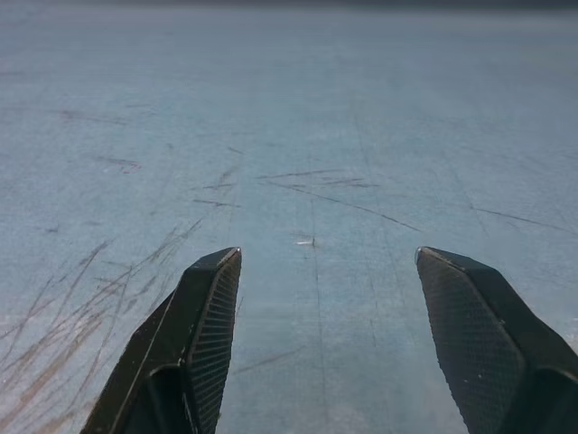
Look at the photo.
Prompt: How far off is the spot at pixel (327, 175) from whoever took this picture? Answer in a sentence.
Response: From where the picture was taken, the spot at pixel (327, 175) is about 20.9 cm away.

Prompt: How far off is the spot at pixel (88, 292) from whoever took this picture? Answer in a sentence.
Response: From where the picture was taken, the spot at pixel (88, 292) is about 15.2 cm away.

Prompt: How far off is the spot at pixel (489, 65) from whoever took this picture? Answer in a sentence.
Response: From where the picture was taken, the spot at pixel (489, 65) is about 33.0 cm away.

